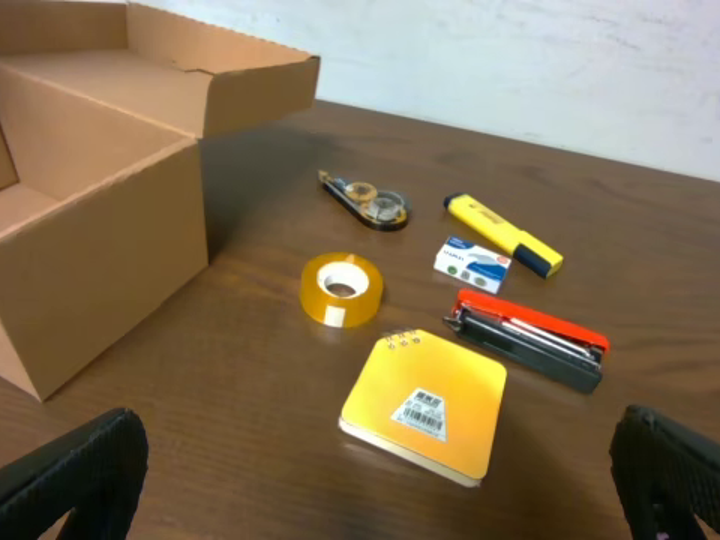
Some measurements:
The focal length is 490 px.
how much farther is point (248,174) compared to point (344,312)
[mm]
Point (248,174) is more remote from the camera than point (344,312) by 135 millimeters.

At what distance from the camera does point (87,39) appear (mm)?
Point (87,39) lies at roughly 400 millimeters from the camera.

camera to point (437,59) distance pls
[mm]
Measured from the camera, point (437,59) is 547 millimeters away.

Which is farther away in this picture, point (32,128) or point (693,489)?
Of point (32,128) and point (693,489), the more remote from the camera is point (32,128).

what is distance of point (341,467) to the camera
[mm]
Point (341,467) is at a depth of 249 millimeters.

